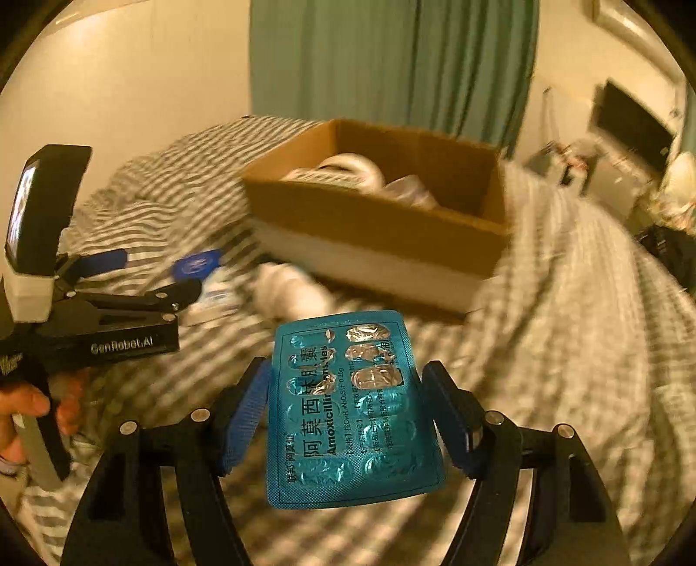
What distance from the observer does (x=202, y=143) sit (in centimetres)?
50.8

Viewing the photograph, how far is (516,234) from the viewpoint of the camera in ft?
0.98

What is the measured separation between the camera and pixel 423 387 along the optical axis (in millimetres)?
104

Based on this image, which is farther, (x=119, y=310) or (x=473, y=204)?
(x=473, y=204)

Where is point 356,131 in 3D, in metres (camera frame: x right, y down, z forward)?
(0.012, -0.205, 0.301)

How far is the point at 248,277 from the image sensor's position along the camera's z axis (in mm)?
265

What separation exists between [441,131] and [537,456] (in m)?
2.38

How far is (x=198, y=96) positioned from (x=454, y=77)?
1.94 meters

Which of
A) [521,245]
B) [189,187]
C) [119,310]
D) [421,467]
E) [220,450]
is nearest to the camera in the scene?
[220,450]

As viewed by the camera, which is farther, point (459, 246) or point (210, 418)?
point (459, 246)

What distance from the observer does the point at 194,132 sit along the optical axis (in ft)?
1.85

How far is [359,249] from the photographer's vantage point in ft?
0.66

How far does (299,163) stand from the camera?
276mm

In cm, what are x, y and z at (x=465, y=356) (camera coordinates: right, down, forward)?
(9.8, 5.4, 20.2)

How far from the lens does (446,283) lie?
193 millimetres

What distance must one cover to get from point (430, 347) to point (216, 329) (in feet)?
0.59

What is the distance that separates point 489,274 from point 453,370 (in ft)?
0.26
